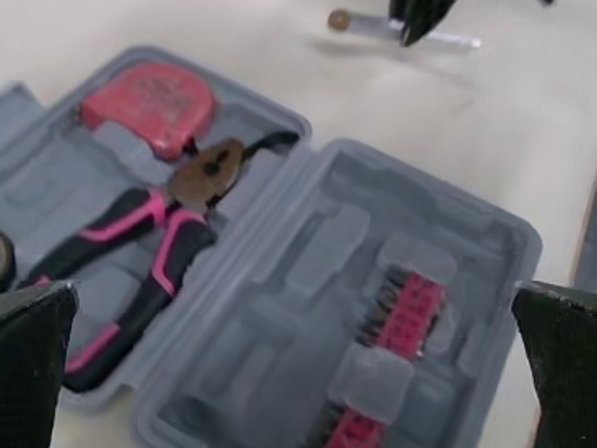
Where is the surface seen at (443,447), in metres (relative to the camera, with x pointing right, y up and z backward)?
(0.057, -0.088, -0.256)

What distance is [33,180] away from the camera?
30.0 centimetres

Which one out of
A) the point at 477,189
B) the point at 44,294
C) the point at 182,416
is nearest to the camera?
the point at 44,294

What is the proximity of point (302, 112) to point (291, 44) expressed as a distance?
0.223ft

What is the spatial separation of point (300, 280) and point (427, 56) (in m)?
0.23

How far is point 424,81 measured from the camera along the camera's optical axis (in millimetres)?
432

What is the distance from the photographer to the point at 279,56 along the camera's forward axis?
41.8 cm

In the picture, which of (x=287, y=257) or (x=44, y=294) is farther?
(x=287, y=257)

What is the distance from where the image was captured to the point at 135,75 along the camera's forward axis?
347 millimetres

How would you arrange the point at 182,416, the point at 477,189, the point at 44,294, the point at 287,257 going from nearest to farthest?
the point at 44,294
the point at 182,416
the point at 287,257
the point at 477,189

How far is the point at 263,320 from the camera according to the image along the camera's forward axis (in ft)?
0.90

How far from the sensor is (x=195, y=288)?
27.0 cm

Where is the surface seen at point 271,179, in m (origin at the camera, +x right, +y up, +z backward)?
(-0.014, 0.022, -0.325)

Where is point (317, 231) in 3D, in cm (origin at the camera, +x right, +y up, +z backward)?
(0.9, -0.3, -30.9)

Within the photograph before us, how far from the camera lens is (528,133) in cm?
42.0

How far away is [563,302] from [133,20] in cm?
37.8

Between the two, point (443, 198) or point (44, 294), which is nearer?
point (44, 294)

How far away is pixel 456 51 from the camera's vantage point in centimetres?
46.5

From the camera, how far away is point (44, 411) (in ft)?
0.27

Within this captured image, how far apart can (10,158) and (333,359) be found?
0.18 m

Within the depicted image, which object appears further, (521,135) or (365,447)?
(521,135)

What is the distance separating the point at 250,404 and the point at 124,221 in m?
0.10

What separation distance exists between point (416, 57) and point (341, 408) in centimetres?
27.5
